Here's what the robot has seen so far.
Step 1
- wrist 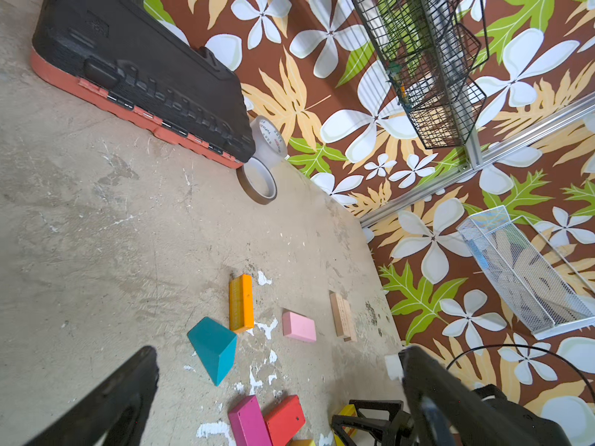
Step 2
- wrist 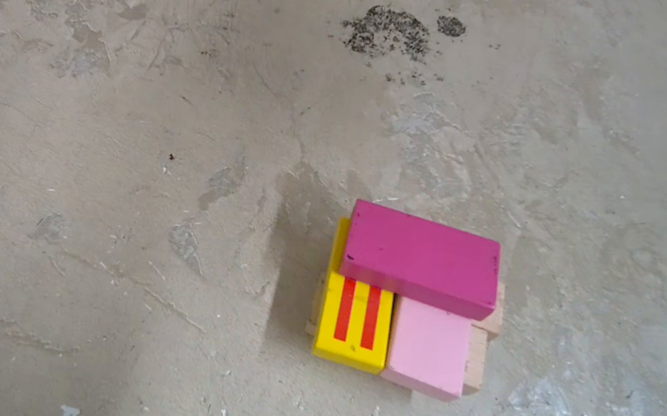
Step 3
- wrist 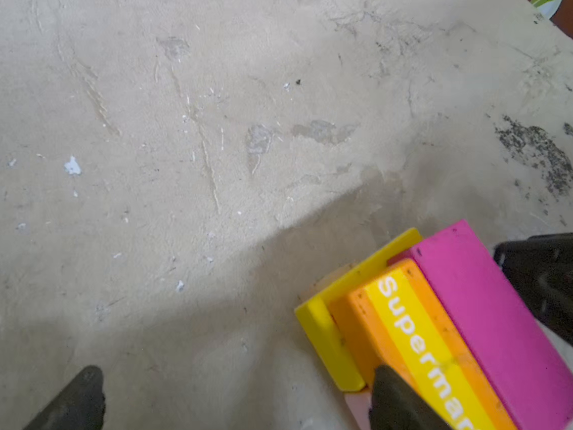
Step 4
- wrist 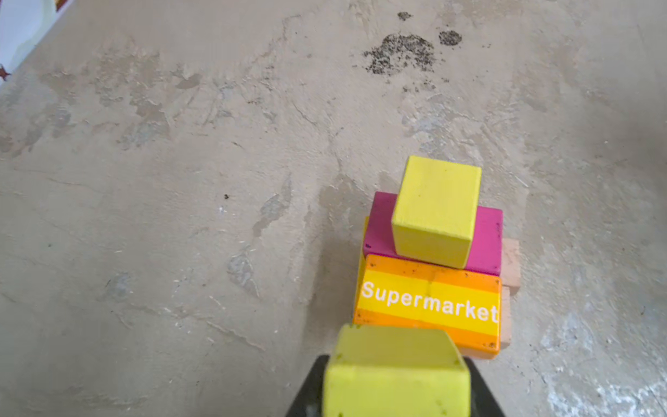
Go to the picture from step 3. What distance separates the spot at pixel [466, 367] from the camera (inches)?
approximately 4.3 inches
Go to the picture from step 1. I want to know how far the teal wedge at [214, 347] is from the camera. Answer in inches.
approximately 9.4 inches
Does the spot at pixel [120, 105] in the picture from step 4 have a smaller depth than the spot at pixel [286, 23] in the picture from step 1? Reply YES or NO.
YES
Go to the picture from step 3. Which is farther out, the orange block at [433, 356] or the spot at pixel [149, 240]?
the spot at pixel [149, 240]
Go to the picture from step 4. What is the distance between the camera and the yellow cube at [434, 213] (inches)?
approximately 5.1 inches
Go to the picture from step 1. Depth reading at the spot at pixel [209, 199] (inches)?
approximately 13.8 inches
